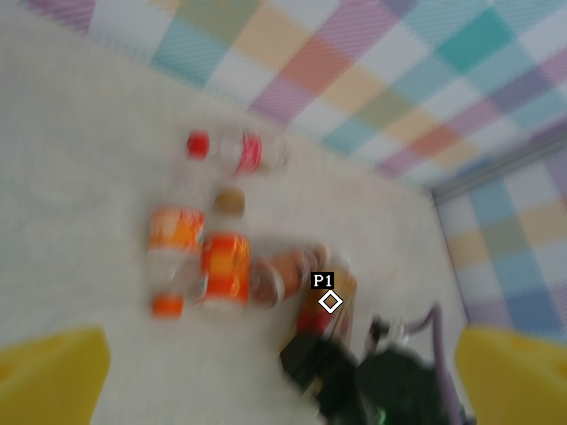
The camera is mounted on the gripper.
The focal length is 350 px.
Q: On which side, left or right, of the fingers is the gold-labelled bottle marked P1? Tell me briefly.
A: Easy: right.
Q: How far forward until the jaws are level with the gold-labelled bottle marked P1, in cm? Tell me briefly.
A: Around 29.7cm to go.
